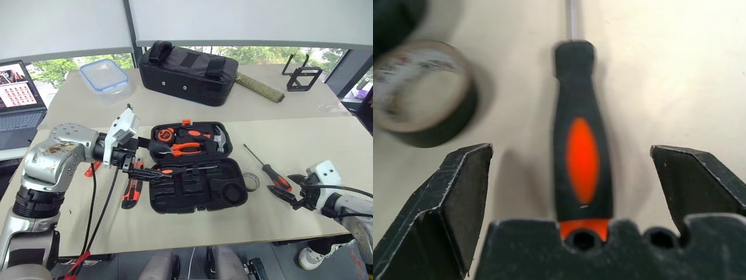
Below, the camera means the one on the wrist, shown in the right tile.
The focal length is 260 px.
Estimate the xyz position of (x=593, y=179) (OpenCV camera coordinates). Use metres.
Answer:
(0.013, 0.015, 0.096)

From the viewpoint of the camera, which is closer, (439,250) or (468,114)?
(439,250)

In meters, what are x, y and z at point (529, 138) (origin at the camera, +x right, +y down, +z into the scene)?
(-0.014, 0.000, 0.120)

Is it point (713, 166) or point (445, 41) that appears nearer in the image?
point (713, 166)

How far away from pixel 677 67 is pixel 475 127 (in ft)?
0.34

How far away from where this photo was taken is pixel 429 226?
5.8 cm

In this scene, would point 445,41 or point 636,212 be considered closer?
point 636,212

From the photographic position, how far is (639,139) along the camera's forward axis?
0.384 feet

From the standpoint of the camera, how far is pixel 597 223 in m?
0.09

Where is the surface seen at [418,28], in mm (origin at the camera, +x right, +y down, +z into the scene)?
(-79, -62, 145)

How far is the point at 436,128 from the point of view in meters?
0.11

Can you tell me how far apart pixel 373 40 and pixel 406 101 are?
0.03 m

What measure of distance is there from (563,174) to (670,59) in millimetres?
83

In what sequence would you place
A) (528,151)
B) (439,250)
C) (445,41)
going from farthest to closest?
1. (445,41)
2. (528,151)
3. (439,250)

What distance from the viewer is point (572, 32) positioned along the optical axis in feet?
0.46

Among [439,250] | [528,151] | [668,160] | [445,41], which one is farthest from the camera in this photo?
[445,41]

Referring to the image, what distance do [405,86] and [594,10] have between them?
108mm

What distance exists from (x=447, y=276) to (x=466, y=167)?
29 millimetres

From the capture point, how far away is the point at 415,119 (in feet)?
0.41

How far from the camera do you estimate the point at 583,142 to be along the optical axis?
10.1 cm

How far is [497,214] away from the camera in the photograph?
10.8 centimetres

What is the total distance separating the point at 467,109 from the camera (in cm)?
11.9

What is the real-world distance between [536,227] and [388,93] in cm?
11.0
